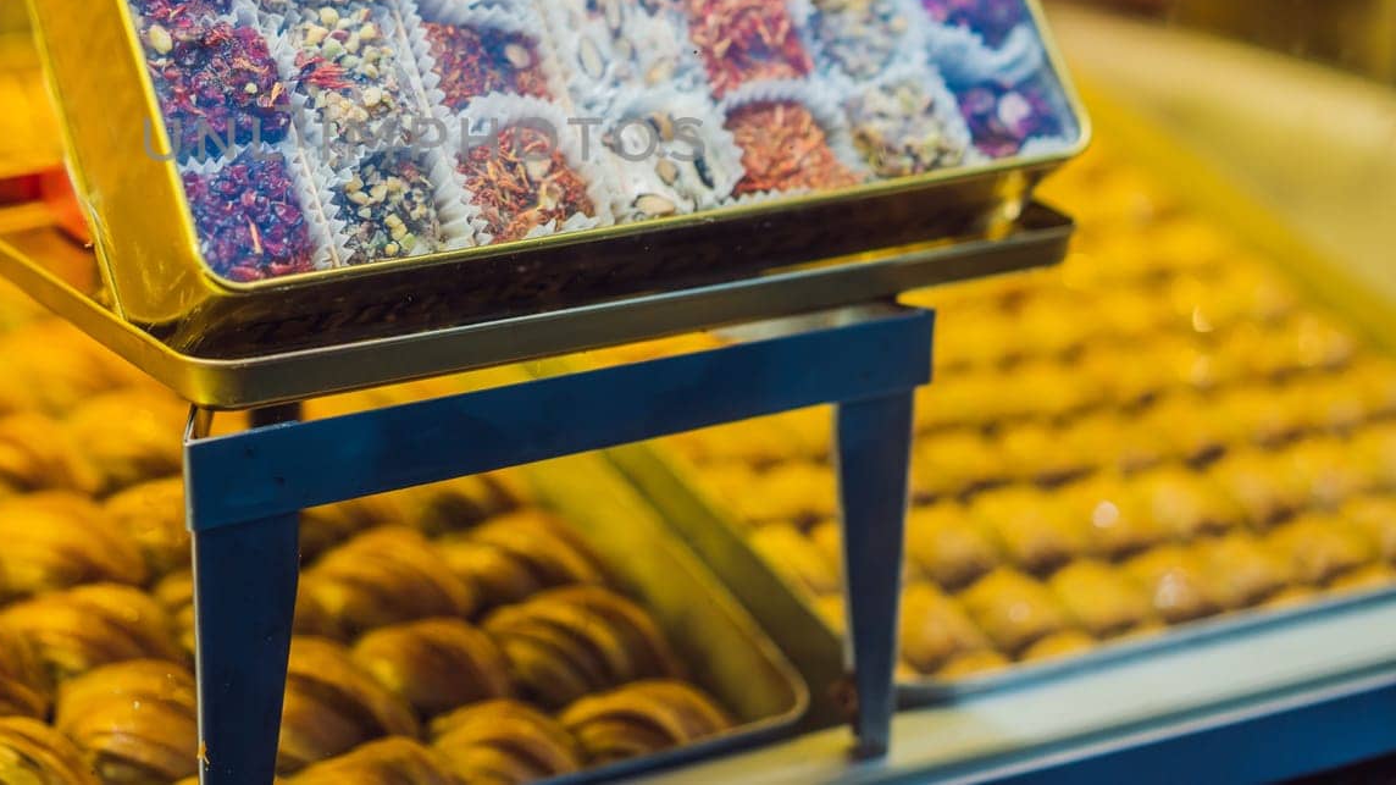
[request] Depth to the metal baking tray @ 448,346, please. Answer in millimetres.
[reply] 698mm
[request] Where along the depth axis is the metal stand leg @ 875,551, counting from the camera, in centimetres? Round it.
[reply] 80cm
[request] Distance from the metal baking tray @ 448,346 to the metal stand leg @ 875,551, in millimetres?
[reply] 175mm
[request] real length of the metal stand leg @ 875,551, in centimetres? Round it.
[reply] 10cm
